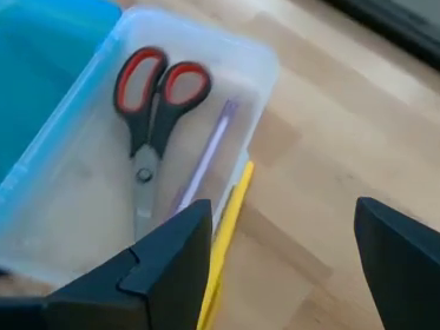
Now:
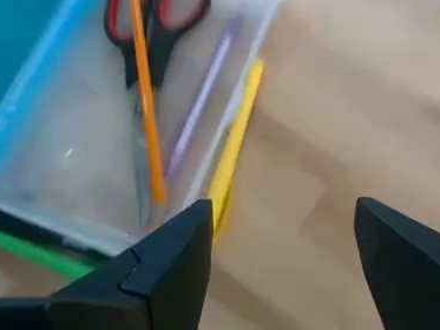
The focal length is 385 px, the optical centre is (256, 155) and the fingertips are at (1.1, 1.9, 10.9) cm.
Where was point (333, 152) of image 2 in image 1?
[317, 254]
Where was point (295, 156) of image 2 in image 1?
[282, 256]
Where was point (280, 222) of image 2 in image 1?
[264, 323]
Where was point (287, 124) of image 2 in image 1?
[275, 221]
